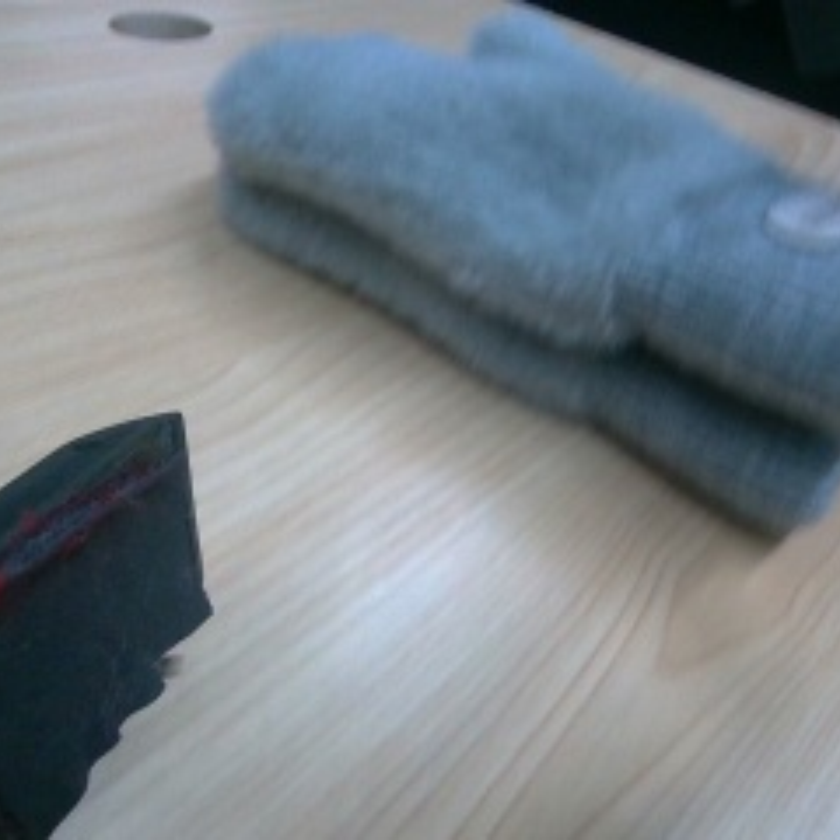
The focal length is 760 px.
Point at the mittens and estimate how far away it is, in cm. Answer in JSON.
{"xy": [579, 264], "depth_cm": 17.9}
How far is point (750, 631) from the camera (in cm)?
15.9
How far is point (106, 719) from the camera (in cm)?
7.3
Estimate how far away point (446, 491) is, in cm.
17.7
